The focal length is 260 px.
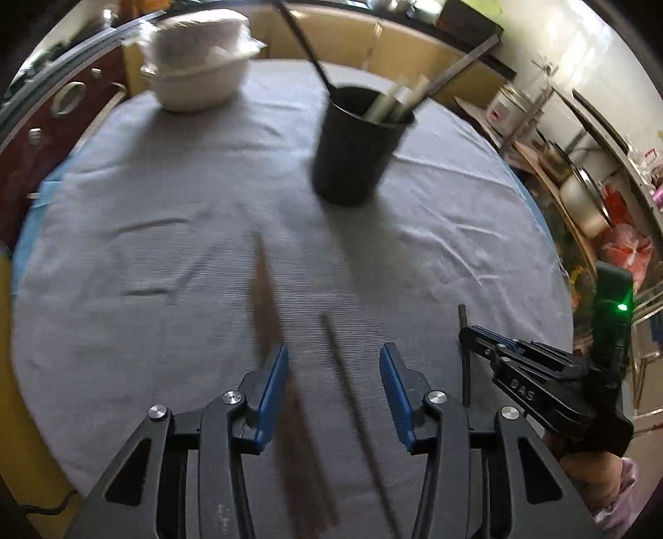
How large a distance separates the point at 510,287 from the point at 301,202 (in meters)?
0.27

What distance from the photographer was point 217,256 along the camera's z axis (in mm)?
197

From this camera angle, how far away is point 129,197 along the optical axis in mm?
198

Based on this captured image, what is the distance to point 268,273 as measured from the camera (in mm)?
201

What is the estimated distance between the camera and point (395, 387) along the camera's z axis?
8.5 centimetres

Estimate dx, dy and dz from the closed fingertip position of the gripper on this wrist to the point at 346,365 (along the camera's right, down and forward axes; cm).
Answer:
(1.2, 2.6, 5.5)

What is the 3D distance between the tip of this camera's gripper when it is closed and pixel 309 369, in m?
0.06

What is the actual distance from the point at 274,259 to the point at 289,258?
13 mm

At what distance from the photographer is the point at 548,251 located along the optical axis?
32.1 cm

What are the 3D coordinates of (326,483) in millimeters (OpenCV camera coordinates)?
(-3, 145, 144)

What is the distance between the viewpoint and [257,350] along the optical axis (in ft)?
0.58

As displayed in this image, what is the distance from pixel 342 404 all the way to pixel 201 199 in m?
0.22

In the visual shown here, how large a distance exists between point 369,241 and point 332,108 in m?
0.12

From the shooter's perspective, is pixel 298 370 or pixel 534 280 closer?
pixel 298 370

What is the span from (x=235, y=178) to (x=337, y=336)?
18.7cm

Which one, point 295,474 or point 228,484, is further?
point 295,474

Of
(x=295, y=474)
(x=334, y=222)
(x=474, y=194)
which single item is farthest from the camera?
(x=474, y=194)

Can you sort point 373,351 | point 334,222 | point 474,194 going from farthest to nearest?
point 474,194, point 334,222, point 373,351

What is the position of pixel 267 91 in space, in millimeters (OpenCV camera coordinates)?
(-108, -324, 328)

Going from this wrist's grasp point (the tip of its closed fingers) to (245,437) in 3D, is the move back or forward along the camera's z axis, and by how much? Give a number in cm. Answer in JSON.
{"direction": "back", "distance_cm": 7.0}

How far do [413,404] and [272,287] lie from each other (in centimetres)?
14.8

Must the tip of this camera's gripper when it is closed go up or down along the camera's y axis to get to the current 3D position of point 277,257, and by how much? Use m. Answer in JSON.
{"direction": "up", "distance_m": 0.058}

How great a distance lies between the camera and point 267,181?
0.788ft

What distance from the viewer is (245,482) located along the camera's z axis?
0.13 m

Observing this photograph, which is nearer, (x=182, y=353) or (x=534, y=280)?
(x=182, y=353)

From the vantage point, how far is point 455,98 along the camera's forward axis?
3.029 feet

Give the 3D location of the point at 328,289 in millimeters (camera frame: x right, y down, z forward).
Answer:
(-2, 4, 207)
